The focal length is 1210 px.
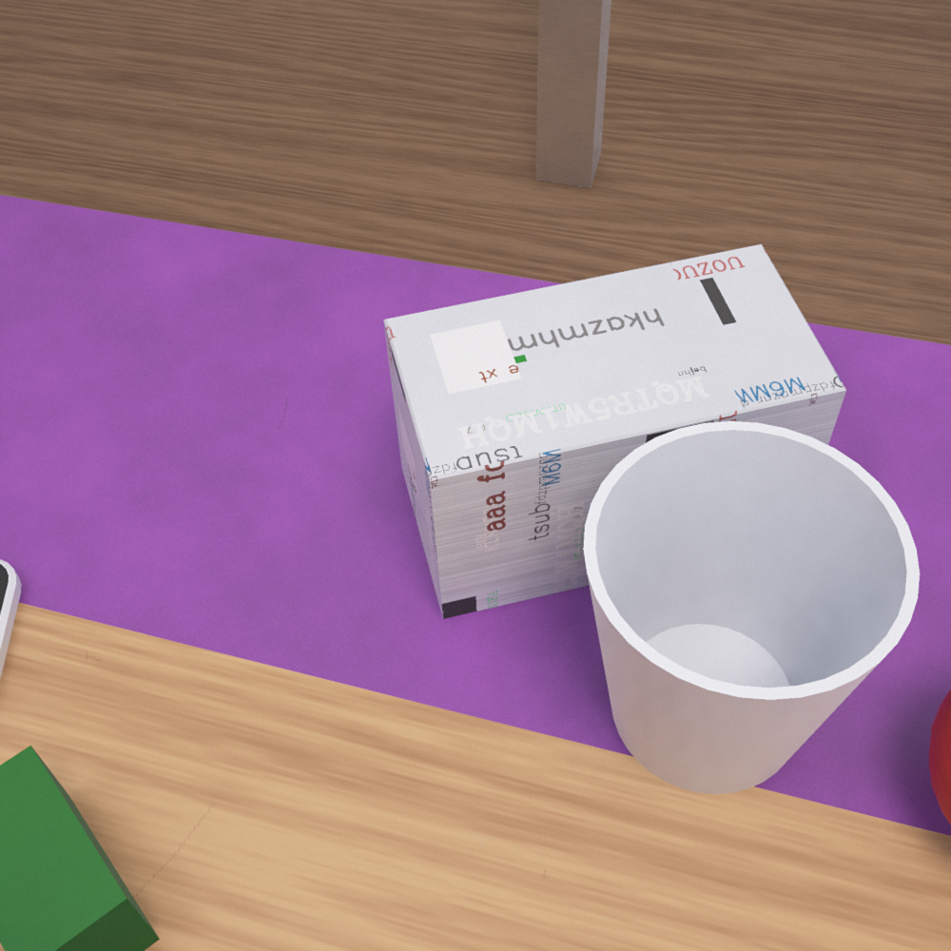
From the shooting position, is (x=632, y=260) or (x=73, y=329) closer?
(x=73, y=329)

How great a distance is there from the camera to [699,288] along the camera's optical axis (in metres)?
0.376

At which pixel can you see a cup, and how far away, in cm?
[741, 595], 37.3 cm

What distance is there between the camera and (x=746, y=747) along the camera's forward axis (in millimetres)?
314

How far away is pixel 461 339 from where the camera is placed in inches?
14.39

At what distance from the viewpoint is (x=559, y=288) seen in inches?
14.86

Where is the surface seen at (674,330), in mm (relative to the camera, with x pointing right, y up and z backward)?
(60, 44, -365)

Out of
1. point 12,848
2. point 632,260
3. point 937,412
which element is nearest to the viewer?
point 12,848

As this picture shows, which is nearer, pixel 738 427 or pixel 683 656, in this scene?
pixel 738 427

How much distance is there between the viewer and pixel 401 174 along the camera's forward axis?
5.613 feet

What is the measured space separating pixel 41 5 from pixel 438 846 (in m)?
1.996

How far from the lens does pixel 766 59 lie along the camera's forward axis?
6.073 ft

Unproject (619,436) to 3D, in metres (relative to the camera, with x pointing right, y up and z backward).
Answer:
(0.041, 0.011, -0.342)

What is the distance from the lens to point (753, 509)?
0.347m

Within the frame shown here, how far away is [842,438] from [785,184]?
133.4cm

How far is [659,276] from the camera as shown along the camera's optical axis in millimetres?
380

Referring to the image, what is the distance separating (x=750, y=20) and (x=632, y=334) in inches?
68.33

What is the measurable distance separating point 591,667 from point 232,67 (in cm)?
169.8
